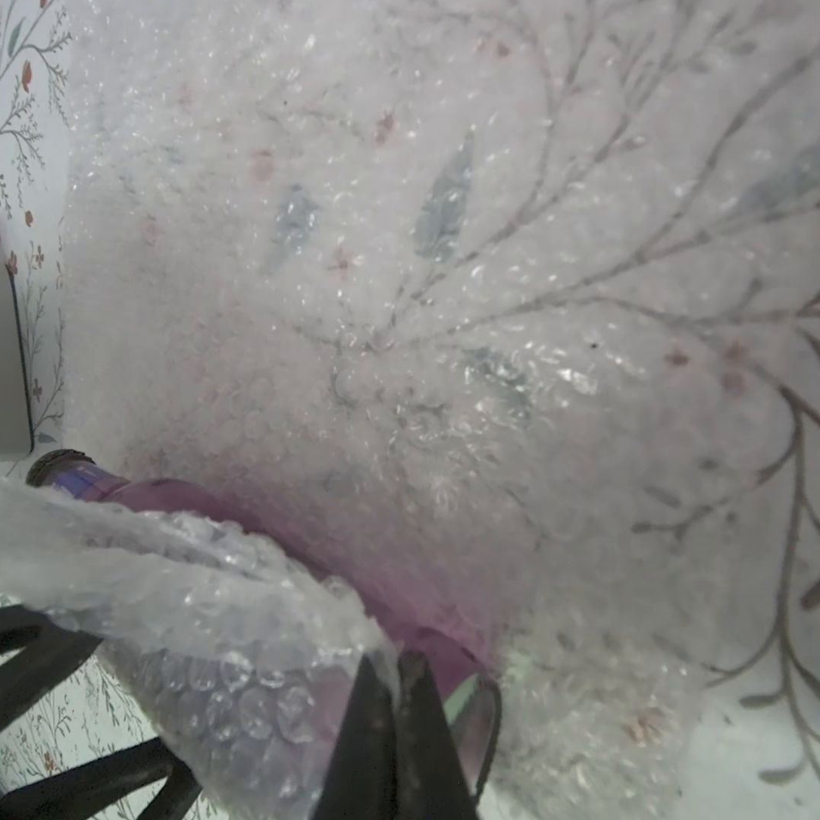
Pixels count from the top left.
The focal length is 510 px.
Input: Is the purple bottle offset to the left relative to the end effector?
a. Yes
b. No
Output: b.
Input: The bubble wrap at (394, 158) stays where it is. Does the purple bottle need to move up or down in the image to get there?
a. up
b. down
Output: a.
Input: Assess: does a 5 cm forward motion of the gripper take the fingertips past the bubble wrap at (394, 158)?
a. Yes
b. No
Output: b.
